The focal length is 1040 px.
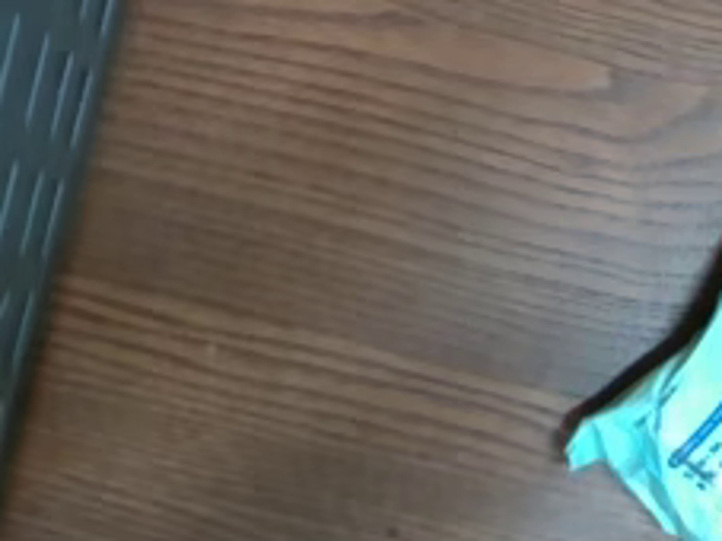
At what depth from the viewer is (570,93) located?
14.93 inches

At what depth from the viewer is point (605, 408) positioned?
354mm

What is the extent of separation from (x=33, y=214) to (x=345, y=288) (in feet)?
0.35

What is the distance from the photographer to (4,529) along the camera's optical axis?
39.9 centimetres

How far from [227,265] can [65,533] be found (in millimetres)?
112

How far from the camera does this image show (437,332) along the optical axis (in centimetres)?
38.1

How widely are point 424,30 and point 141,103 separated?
10.6cm

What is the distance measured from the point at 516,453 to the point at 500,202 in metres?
0.09

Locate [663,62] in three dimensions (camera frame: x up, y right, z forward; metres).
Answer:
(0.078, 0.113, 0.375)

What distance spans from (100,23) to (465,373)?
172 millimetres

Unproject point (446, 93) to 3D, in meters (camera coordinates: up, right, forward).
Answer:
(0.065, 0.033, 0.385)

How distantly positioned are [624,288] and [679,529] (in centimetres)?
8.9

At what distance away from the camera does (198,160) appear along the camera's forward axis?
1.300 ft

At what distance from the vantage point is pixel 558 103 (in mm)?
380

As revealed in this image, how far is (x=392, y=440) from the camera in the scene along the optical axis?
38.2 centimetres

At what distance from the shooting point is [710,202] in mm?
370

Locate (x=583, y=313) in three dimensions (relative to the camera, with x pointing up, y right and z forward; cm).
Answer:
(-1.6, 8.3, 37.4)

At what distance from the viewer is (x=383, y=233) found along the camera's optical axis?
1.266ft
